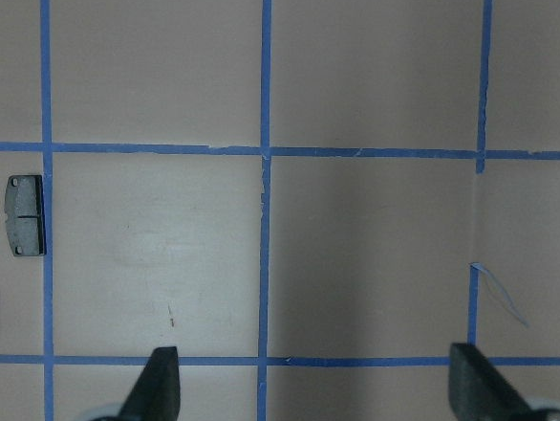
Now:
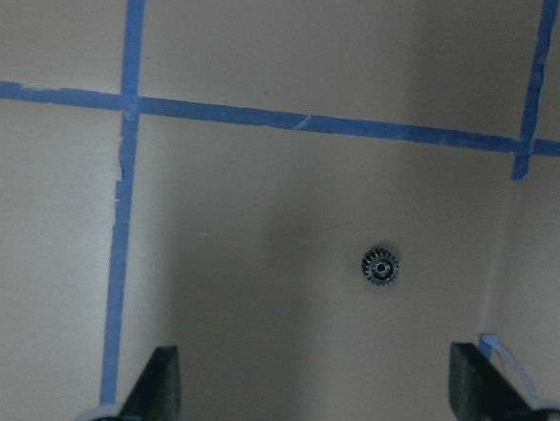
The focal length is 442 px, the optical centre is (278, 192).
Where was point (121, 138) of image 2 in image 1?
[262, 169]
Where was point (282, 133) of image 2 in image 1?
[347, 159]
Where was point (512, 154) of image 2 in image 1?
[474, 159]
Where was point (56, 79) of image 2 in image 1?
[227, 142]
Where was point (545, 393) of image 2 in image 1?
[513, 296]
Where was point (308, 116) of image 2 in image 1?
[360, 149]
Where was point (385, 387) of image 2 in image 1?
[419, 300]
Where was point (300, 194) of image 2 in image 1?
[360, 191]
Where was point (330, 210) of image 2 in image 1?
[377, 199]
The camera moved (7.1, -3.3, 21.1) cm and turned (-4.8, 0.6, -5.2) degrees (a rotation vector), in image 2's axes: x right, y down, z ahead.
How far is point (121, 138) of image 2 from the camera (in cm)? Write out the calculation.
Same point in image 1: (262, 169)
Lens distortion: small
Without the rotation = (262, 169) rotated by (4.8, -0.6, 5.2) degrees = (261, 130)
Disparity in x = 261 - 121 = 140 px
Pixels from centre = 261 - 278 = -17 px
Depth = (focal length * move right - pixels from centre * move ahead) / disparity = (442 * 7.1 - (-17) * 21.1) / 140 = (3138.2 - (-358.7)) / 140 = 3496.9 / 140 = 25.0 cm
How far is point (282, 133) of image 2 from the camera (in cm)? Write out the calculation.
Same point in image 1: (347, 159)
Lens distortion: small
Without the rotation = (347, 159) rotated by (4.8, -0.6, 5.2) degrees = (347, 128)
Disparity in x = 347 - 282 = 65 px
Pixels from centre = 347 - 278 = 69 px
Depth = (focal length * move right - pixels from centre * move ahead) / disparity = (442 * 7.1 - 69 * 21.1) / 65 = (3138.2 - 1455.9) / 65 = 1682.3 / 65 = 25.9 cm
